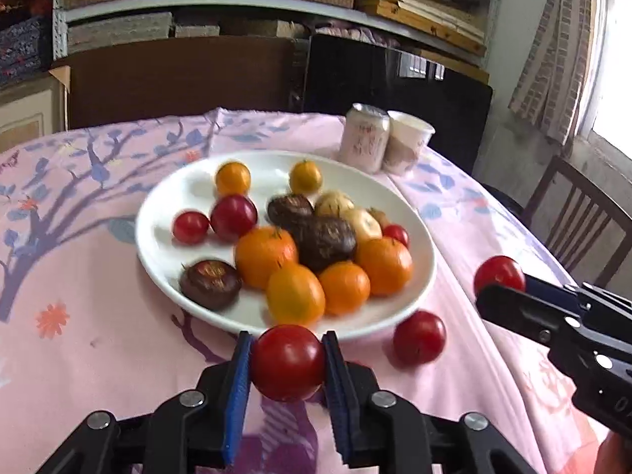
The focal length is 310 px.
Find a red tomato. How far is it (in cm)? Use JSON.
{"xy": [288, 363], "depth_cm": 10.5}
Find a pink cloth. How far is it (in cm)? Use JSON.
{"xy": [40, 387], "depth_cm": 14.2}
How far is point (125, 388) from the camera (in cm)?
15.9
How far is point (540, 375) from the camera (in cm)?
19.4
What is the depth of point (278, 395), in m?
0.11
